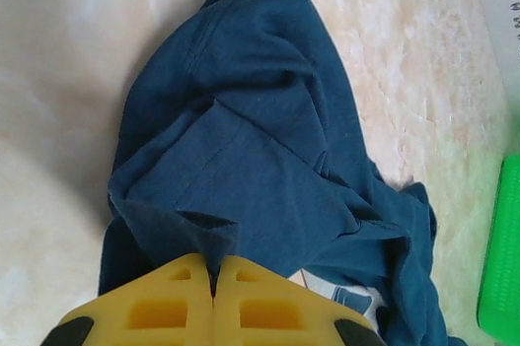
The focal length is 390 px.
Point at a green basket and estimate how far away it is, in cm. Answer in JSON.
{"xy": [505, 304], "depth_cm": 56.5}
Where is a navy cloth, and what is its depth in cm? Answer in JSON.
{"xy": [242, 161], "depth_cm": 20.9}
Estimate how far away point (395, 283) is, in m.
0.33
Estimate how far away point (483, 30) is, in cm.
58.6
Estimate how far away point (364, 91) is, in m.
0.35
